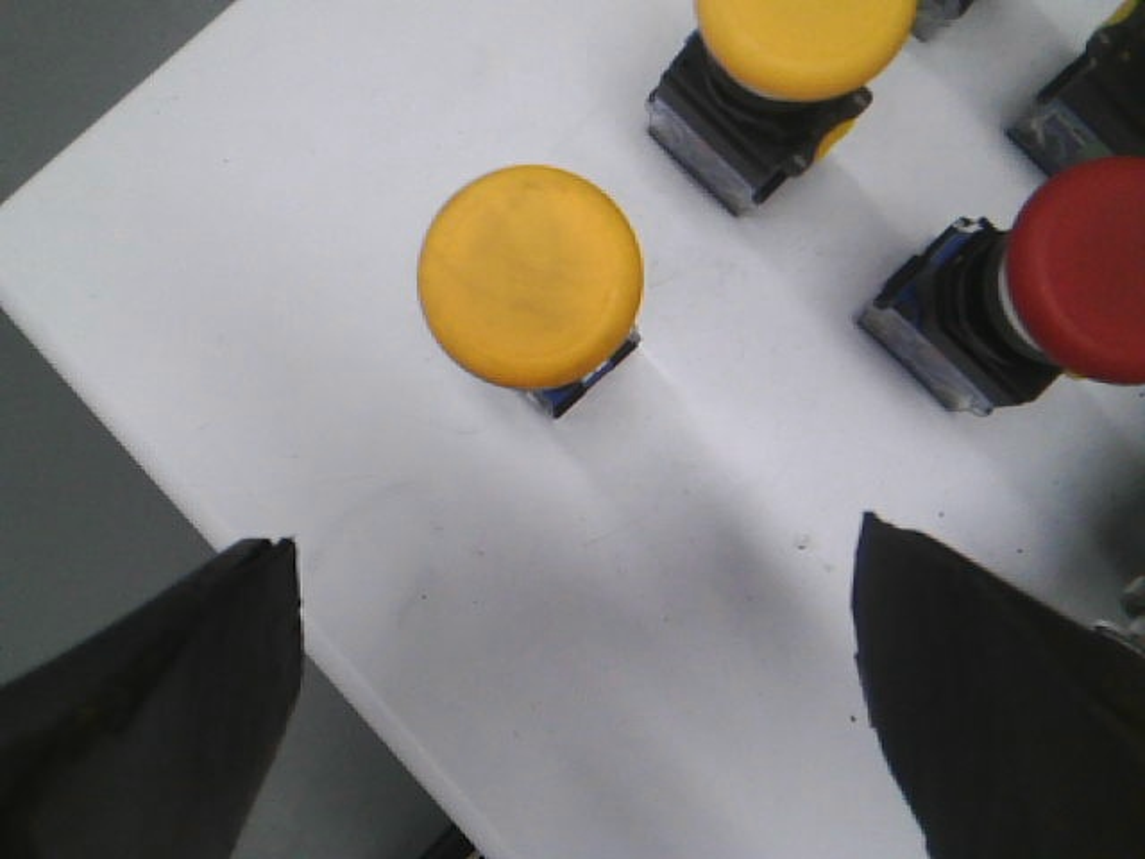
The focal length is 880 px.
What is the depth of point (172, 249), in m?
0.219
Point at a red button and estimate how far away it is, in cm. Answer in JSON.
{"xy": [1076, 251], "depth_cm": 14.4}
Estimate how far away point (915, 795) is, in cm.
9.8
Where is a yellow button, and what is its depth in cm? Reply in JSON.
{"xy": [530, 269], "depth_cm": 14.4}
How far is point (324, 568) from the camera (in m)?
0.212
